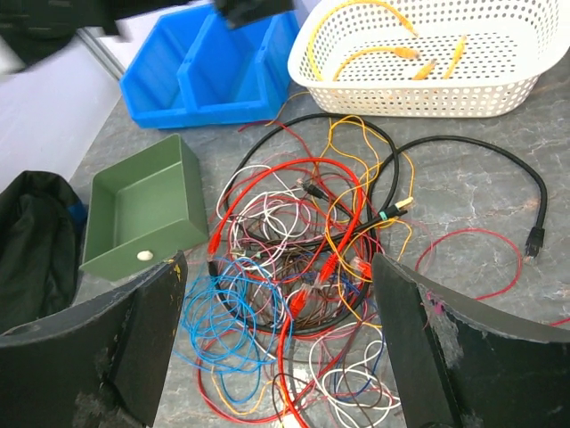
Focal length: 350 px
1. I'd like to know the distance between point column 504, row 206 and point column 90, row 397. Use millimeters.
449
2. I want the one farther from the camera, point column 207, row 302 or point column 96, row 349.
point column 207, row 302
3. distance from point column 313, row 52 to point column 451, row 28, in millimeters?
227
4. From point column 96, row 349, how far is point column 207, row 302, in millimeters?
414
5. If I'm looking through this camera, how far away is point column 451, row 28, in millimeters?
562
